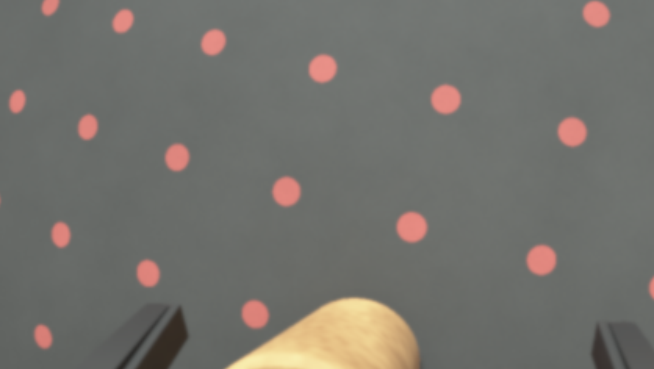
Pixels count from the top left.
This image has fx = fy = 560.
Ranking the point at (517, 233) and the point at (61, 10) by distance from the camera, which comes out farther?
Checking the point at (517, 233) against the point at (61, 10), the farther from the camera turns out to be the point at (61, 10).
I want to know how far the point at (374, 285) is from the camera.
The distance between the lens and the point at (374, 285) is 12.8 cm.
how far apart the point at (304, 266) and the point at (570, 346)
The 3D distance between the point at (304, 266) and the point at (570, 346) comes to 6.4 cm.
Tell me how far into the scene the point at (548, 305) sits, measured from the camera.
The distance from the camera to the point at (548, 305) comes out to 11.9 cm.
